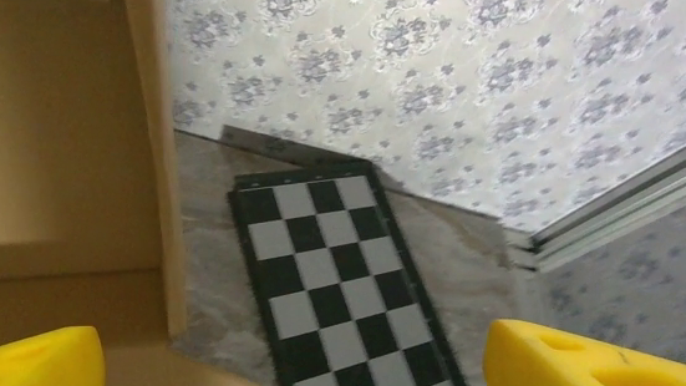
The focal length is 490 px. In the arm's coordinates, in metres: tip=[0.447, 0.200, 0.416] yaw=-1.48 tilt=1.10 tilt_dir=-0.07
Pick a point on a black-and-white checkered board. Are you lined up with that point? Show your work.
Black-and-white checkered board: at (350, 313)
Going straight down, the gripper lands: below the image
Offset right in the image: about 0.171 m
Offset up in the image: about 0.141 m
Image right, in the arm's axes = (cos(yaw), sin(yaw)) = (cos(-1.48), sin(-1.48)) = (0.091, -0.996)
Image up, in the arm's axes = (-sin(yaw), cos(yaw)) = (0.996, 0.091)
Move = offset right * image right + offset up * image up = 0.171 * (0.091, -0.996) + 0.141 * (0.996, 0.091) = (0.156, -0.157) m
Goal = tip + move = (0.447, 0.200) + (0.156, -0.157) = (0.603, 0.043) m
Length of the move = sqrt(0.156^2 + (-0.157)^2) = 0.221 m
Lined up (within 0.02 m)? 0.221 >= 0.02, so no
